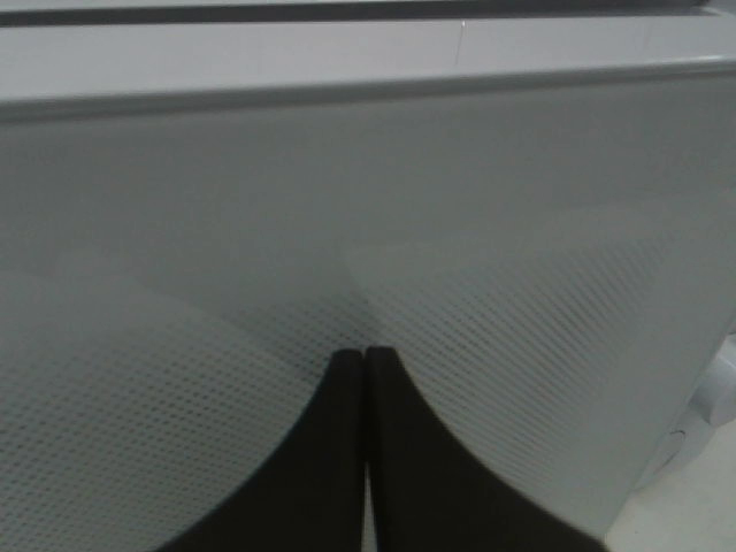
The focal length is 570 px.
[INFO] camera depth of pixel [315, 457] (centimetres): 7.9
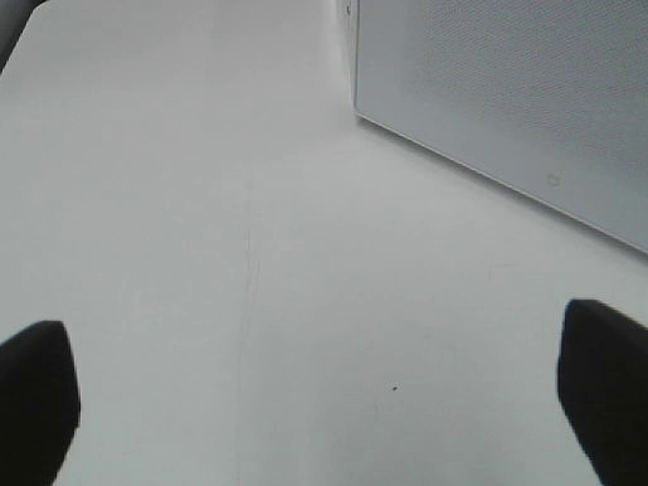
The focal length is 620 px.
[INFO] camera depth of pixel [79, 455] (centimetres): 35.8
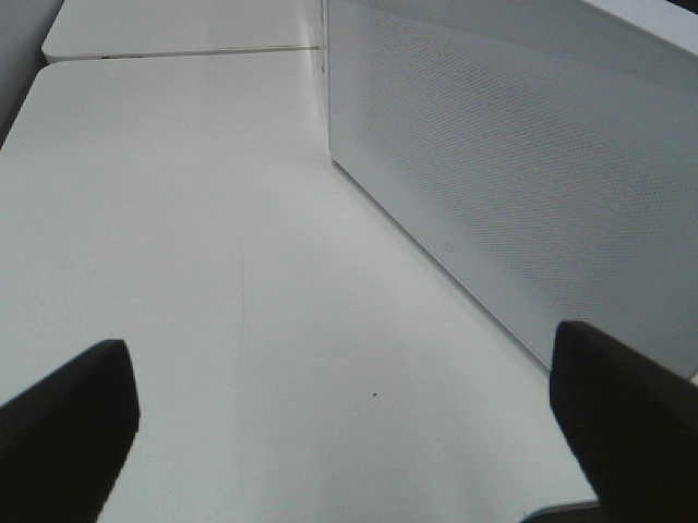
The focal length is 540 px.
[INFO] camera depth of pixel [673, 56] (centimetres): 22.2
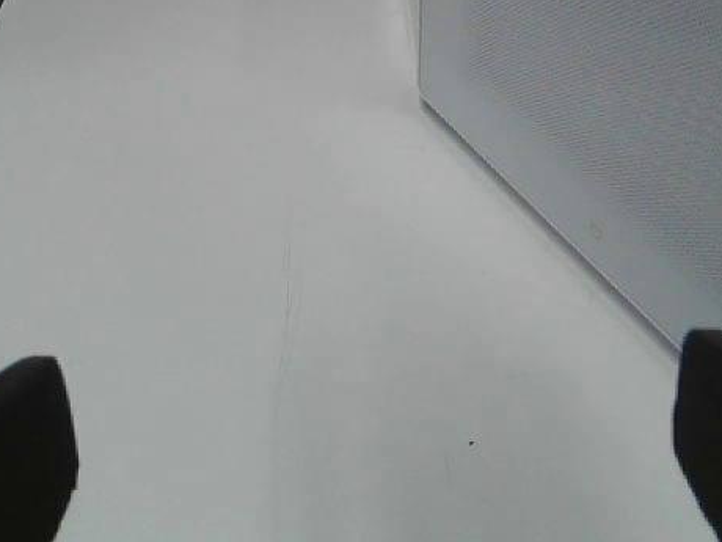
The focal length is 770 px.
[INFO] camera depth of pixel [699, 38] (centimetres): 29.3
